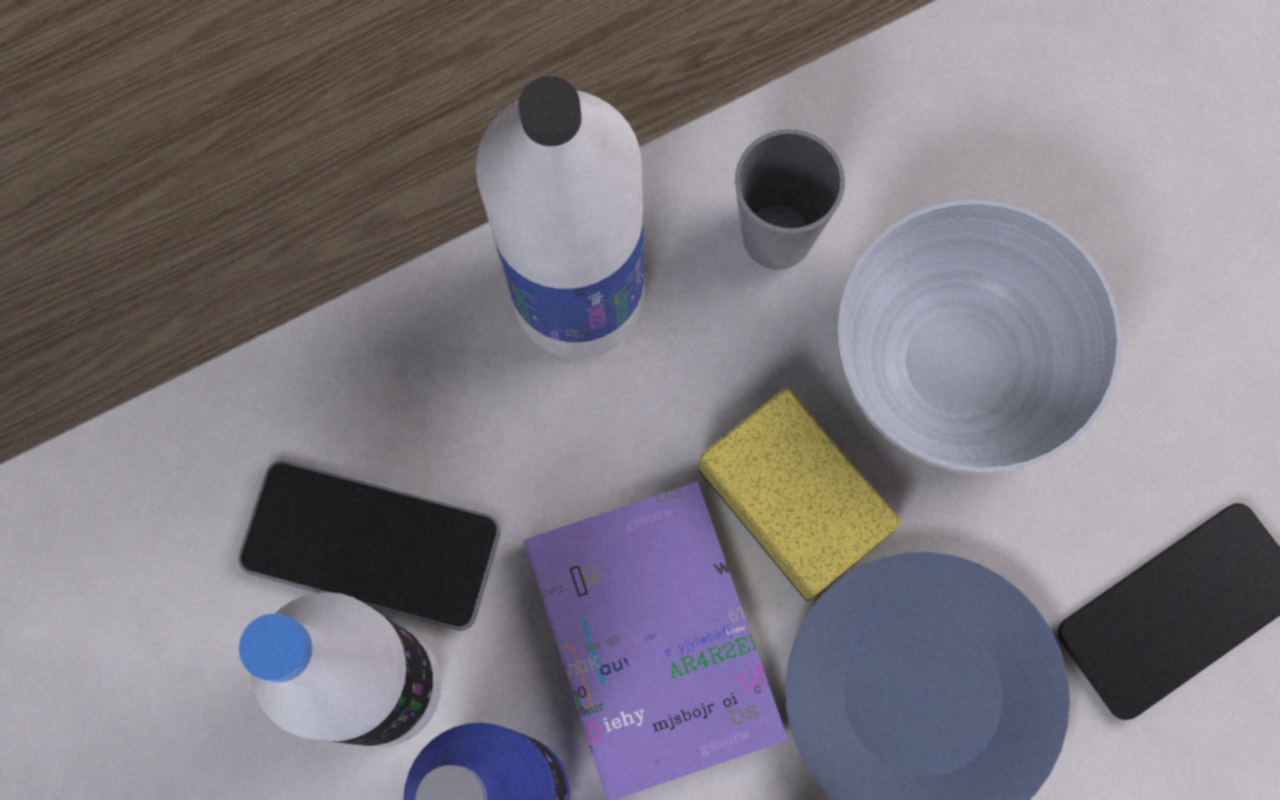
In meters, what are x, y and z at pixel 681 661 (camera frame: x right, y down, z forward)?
(0.026, 0.163, 1.005)

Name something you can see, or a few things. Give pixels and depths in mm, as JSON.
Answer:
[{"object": "book", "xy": [654, 641], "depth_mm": 1008}, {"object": "cup", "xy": [786, 195], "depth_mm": 1075}]

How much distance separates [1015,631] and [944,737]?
80mm

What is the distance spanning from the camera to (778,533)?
100.2 centimetres

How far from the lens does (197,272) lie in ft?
6.463

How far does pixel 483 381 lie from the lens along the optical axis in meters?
1.067

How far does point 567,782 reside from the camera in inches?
38.98

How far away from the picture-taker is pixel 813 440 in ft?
3.331

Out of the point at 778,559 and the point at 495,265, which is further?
the point at 495,265

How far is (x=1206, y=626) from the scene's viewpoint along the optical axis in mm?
1017

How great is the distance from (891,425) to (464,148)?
3.601ft

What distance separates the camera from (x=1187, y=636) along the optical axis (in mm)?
1016

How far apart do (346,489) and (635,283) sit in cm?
23.4

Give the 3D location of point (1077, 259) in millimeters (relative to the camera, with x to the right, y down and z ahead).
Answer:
(276, -89, 1015)

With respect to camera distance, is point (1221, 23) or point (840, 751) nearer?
point (840, 751)

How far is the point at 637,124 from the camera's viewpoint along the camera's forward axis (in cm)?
201.0

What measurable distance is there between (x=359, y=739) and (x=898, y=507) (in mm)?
378
